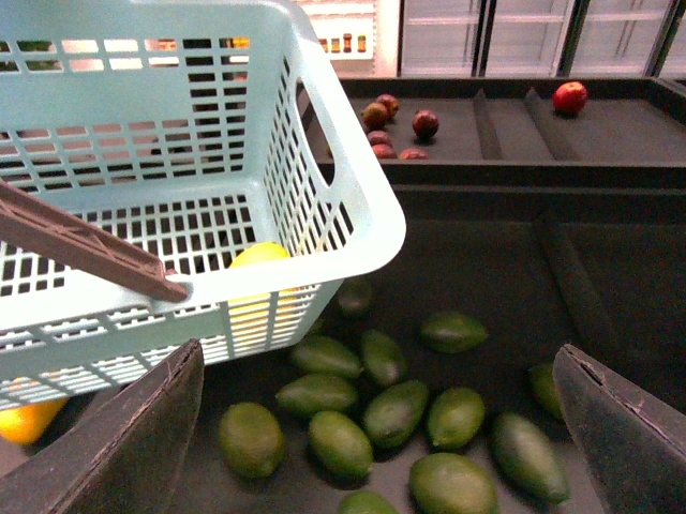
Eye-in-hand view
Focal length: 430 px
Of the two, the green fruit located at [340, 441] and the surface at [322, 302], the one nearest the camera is the surface at [322, 302].
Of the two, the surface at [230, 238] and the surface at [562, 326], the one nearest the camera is the surface at [230, 238].
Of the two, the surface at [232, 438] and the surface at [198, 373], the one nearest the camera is the surface at [198, 373].
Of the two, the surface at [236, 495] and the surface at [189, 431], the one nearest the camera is the surface at [189, 431].
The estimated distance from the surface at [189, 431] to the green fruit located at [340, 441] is 33.9 centimeters.
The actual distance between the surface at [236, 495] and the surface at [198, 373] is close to 36.3 centimeters.
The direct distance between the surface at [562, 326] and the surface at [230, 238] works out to 48.3 centimeters.
